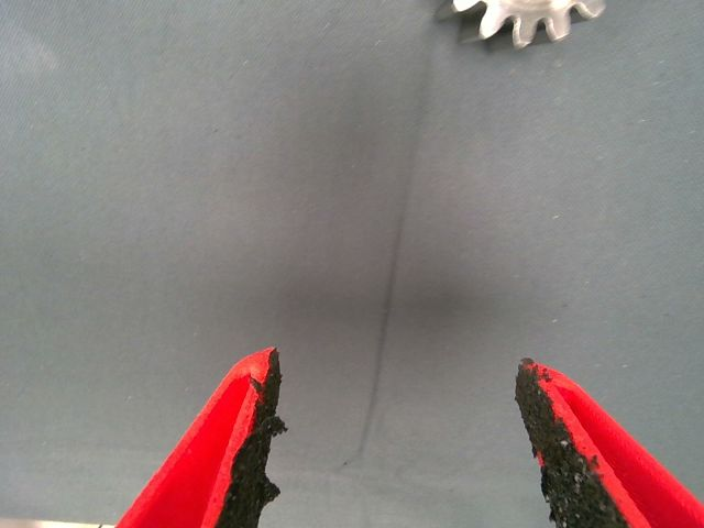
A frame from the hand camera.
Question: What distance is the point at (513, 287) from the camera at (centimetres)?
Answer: 18.4

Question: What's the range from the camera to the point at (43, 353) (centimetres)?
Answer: 19.8

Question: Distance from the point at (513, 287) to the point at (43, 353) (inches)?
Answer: 8.5

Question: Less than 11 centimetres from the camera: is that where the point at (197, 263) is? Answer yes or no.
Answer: no

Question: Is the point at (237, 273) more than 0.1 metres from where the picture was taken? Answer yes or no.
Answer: yes

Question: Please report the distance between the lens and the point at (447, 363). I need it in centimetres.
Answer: 20.0

